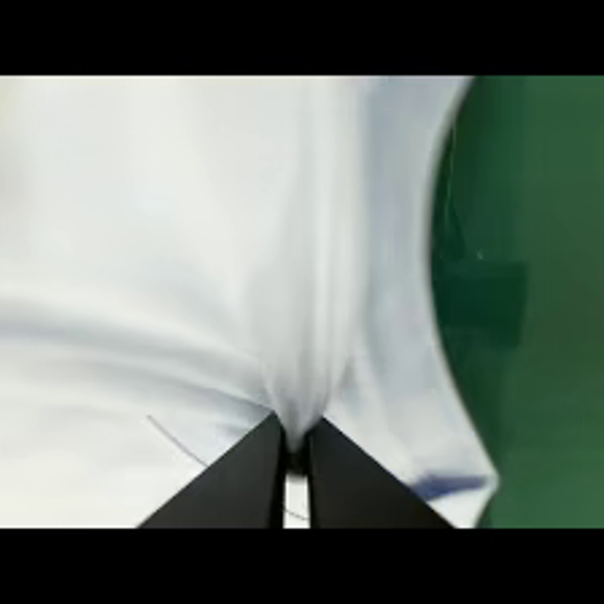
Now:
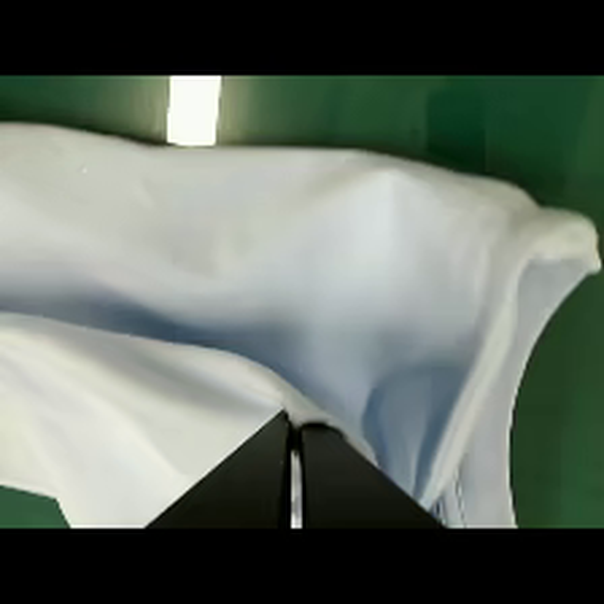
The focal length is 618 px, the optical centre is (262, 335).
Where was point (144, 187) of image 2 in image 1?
out of view
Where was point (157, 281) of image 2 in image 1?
out of view
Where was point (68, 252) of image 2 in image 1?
out of view
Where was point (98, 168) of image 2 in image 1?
out of view
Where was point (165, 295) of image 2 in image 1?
out of view
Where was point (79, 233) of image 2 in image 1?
out of view
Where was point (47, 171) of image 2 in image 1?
out of view
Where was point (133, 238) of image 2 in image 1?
out of view
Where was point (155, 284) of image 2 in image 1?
out of view
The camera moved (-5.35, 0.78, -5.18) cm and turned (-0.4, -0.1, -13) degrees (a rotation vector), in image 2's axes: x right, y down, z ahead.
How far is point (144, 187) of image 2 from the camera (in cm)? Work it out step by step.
In image 1: out of view, so can't triangulate
Estimated depth ~ 25.4 cm
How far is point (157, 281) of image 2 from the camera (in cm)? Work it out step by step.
In image 1: out of view, so can't triangulate
Estimated depth ~ 26.1 cm
